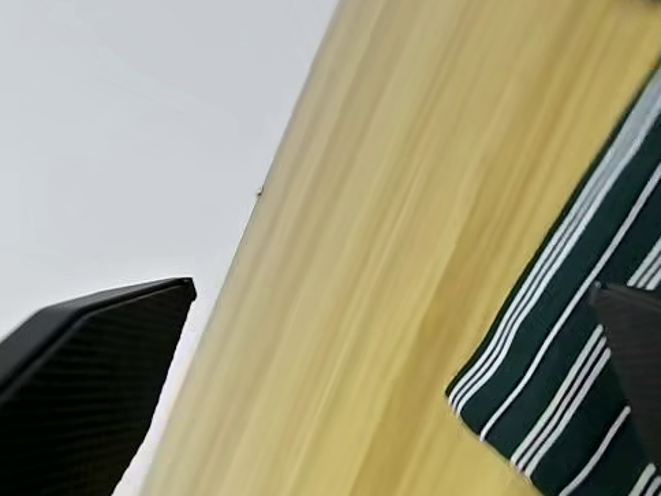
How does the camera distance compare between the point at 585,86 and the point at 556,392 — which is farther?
the point at 585,86

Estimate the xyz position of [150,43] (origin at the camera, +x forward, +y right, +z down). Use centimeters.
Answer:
(61.6, -25.0, -28.8)

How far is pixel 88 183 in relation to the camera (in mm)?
630

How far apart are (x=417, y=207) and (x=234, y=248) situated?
482 millimetres

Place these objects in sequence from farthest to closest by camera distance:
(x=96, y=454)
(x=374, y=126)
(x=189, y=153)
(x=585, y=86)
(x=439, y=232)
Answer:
(x=189, y=153) > (x=374, y=126) > (x=439, y=232) > (x=585, y=86) > (x=96, y=454)

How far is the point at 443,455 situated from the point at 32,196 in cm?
63.6

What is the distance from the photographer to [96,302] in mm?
69

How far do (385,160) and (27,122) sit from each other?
49.8 centimetres

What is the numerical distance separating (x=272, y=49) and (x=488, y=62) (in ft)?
1.568

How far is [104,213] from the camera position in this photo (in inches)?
25.43

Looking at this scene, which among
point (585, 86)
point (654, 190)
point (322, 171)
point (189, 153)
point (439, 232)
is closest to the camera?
point (654, 190)

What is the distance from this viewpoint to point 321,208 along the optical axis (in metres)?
0.489

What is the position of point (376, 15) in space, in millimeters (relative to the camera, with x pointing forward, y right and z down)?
(552, 62, -312)

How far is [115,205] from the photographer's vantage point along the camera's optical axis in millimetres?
649

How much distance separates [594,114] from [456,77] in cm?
14.7

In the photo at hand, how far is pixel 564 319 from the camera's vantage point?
0.168 m

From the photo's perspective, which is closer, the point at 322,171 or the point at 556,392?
the point at 556,392

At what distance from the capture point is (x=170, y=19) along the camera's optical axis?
617 mm

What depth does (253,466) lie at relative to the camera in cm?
40.6

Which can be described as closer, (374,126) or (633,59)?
(633,59)

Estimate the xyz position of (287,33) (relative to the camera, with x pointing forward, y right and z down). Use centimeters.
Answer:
(67.7, -6.7, -34.4)

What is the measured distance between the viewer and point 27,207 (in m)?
0.611

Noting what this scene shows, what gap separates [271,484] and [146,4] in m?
0.621
